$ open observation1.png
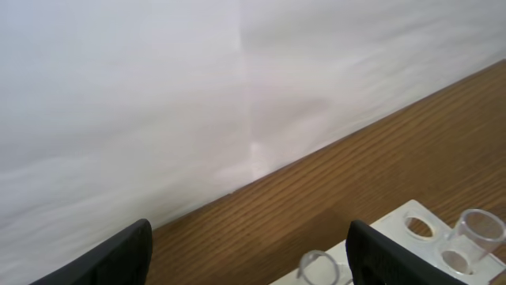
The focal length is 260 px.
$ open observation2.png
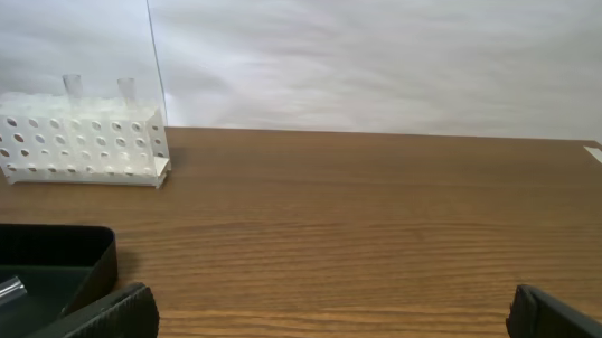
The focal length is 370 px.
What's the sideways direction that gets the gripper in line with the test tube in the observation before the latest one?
right

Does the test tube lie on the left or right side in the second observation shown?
left

